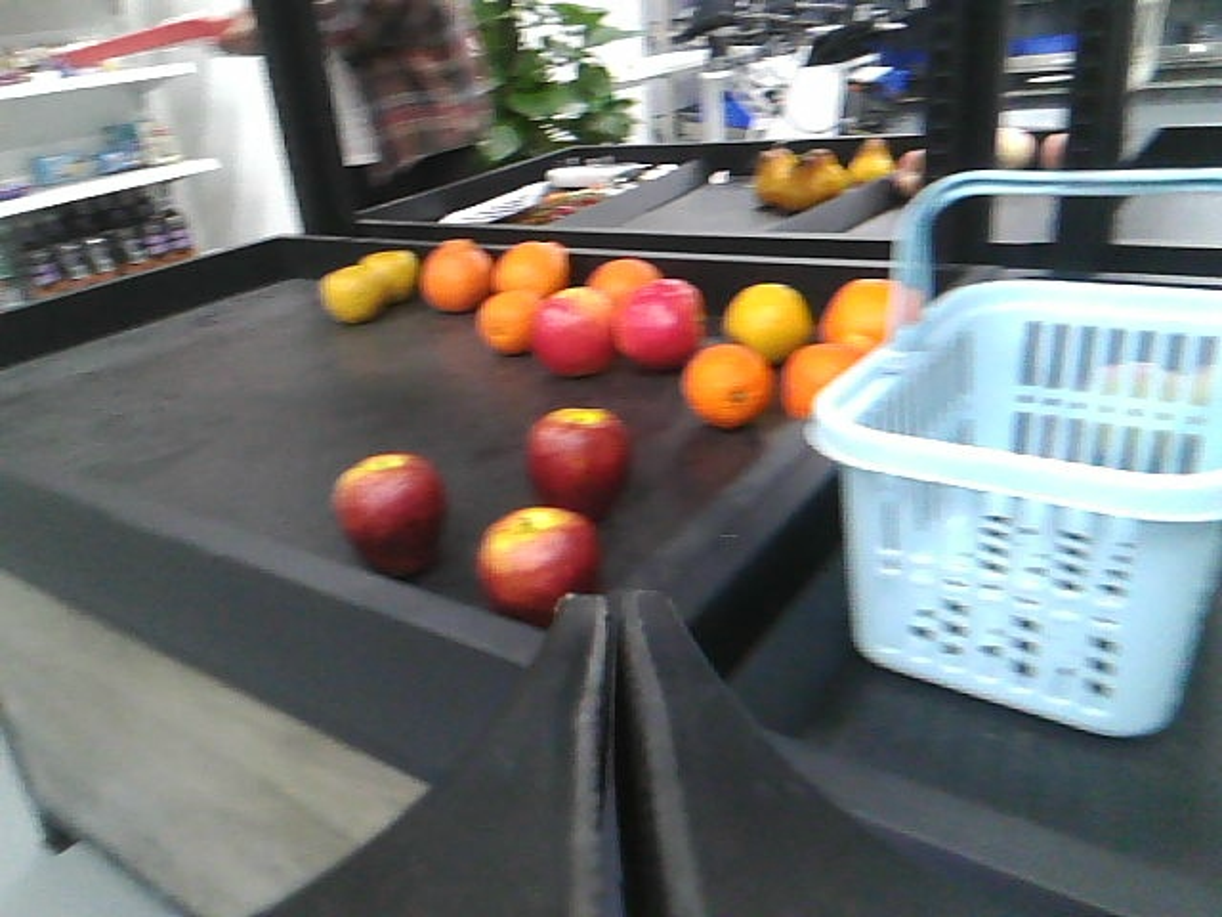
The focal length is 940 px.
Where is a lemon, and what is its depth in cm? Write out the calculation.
Position in the image: (354, 291)
Edges: (324, 302), (385, 286)
Apparent span = sqrt((385 - 324)^2 + (302 - 286)^2) = 63 px
Physical span ≈ 8.5 cm
Depth = focal length * physical span / apparent span = 940 * 8.5 / 63 = 126.8 cm
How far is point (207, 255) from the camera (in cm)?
151.0
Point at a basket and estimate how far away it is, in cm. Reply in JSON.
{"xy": [1033, 505], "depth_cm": 41.6}
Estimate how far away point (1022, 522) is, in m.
0.424
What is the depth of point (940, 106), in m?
0.950
